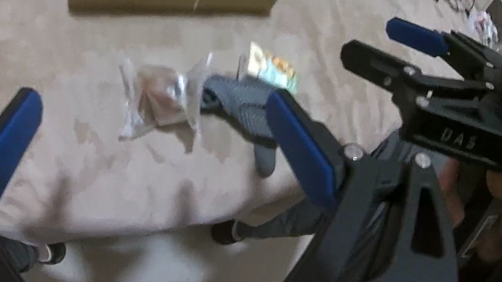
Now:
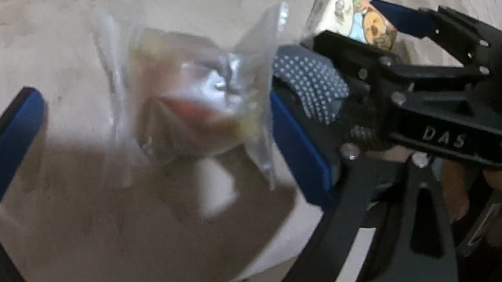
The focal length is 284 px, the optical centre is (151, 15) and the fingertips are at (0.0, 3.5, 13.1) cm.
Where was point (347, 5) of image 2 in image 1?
[260, 56]
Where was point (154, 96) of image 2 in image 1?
[147, 90]
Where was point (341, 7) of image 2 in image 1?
[257, 56]
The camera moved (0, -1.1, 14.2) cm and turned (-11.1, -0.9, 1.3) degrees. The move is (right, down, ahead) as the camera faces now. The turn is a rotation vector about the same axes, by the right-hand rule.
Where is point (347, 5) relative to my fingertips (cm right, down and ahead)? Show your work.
Same point in image 1: (260, 56)
Lens distortion: too large to triangulate
Depth ≈ 14.0 cm
Right of the camera ≈ 11.7 cm
Down from the camera ≈ -0.6 cm
Offset = (right, down, depth) − fingertips = (11.7, -0.6, 14.0) − (0.0, 3.5, 13.1) = (11.7, -4.1, 0.9) cm
Between the fingers? no
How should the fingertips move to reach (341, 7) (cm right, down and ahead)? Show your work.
Same point in image 1: (257, 56)
Lens distortion: too large to triangulate
Depth ≈ 14.0 cm
Right of the camera ≈ 11.2 cm
Down from the camera ≈ -0.4 cm
Offset = (right, down, depth) − fingertips = (11.2, -0.4, 14.0) − (0.0, 3.5, 13.1) = (11.2, -3.9, 0.9) cm
Between the fingers? no
